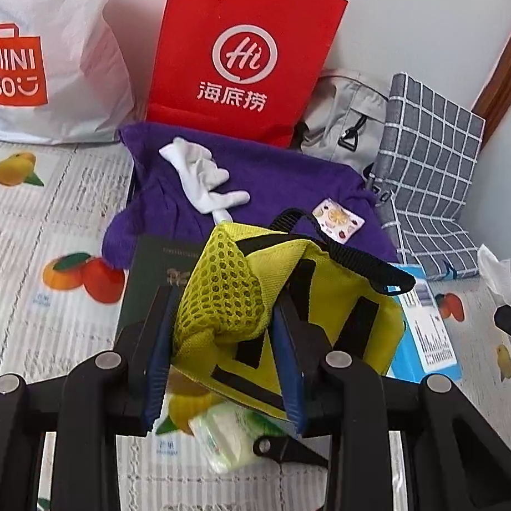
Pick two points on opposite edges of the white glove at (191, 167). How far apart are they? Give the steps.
True size ≈ 10.1 cm
Edges: (170, 144), (229, 208)
Size in the image = √((229 - 170)² + (208 - 144)²) = 87 px
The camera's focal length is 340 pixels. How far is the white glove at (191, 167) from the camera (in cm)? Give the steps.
Distance from the camera = focal length · true size / size in the image = 340 · 10.1 / 87 = 39.5 cm
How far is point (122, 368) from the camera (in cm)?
7.2
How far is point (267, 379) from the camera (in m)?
0.109
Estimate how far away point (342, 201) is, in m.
0.482
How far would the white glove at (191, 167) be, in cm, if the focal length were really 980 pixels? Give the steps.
Distance from the camera = focal length · true size / size in the image = 980 · 10.1 / 87 = 113.8 cm
